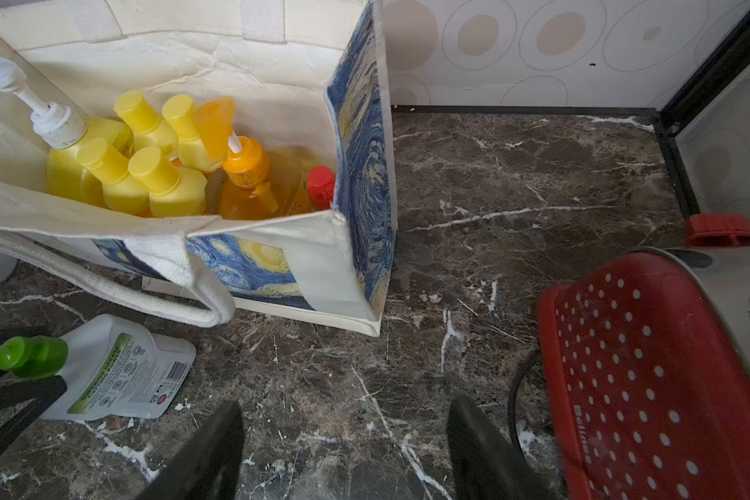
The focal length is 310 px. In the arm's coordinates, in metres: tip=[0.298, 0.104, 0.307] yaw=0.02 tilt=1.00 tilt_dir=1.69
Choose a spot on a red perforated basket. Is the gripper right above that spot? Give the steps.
Red perforated basket: pixel (664, 431)
Where the gripper would land: (385, 429)
Error right in the image: about 0.179 m
Error up in the image: about -0.002 m
Image right, in the arm's axes = (cos(yaw), sin(yaw)) = (cos(0.02), sin(0.02)) = (1.000, 0.020)
Image up, in the arm's axes = (-sin(yaw), cos(yaw)) = (-0.020, 1.000)
Move = error right * image right + error up * image up = 0.179 * (1.000, 0.020) + (-0.002) * (-0.020, 1.000) = (0.179, 0.002) m
Target = tip + move = (0.298, 0.104) + (0.179, 0.002) = (0.477, 0.106) m
Length of the move = sqrt(0.179^2 + 0.002^2) = 0.179 m
Lined up (within 0.02 m)? 0.179 >= 0.02, so no
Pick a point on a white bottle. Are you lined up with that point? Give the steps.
White bottle: pixel (123, 369)
Where the gripper would land: (385, 429)
Error right in the image: about -0.251 m
Error up in the image: about 0.043 m
Image right, in the arm's axes = (cos(yaw), sin(yaw)) = (cos(0.02), sin(0.02)) = (1.000, 0.020)
Image up, in the arm's axes = (-sin(yaw), cos(yaw)) = (-0.020, 1.000)
Move = error right * image right + error up * image up = -0.251 * (1.000, 0.020) + 0.043 * (-0.020, 1.000) = (-0.252, 0.038) m
Target = tip + move = (0.298, 0.104) + (-0.252, 0.038) = (0.046, 0.142) m
Length of the move = sqrt((-0.252)^2 + 0.038^2) = 0.255 m
Lined up (within 0.02 m)? 0.255 >= 0.02, so no
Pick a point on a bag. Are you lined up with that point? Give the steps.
Bag: pixel (267, 45)
Where the gripper would land: (385, 429)
Error right in the image: about -0.065 m
Error up in the image: about 0.230 m
Image right, in the arm's axes = (cos(yaw), sin(yaw)) = (cos(0.02), sin(0.02)) = (1.000, 0.020)
Image up, in the arm's axes = (-sin(yaw), cos(yaw)) = (-0.020, 1.000)
Move = error right * image right + error up * image up = -0.065 * (1.000, 0.020) + 0.230 * (-0.020, 1.000) = (-0.070, 0.229) m
Target = tip + move = (0.298, 0.104) + (-0.070, 0.229) = (0.228, 0.333) m
Length of the move = sqrt((-0.070)^2 + 0.229^2) = 0.239 m
Lined up (within 0.02 m)? 0.239 >= 0.02, so no
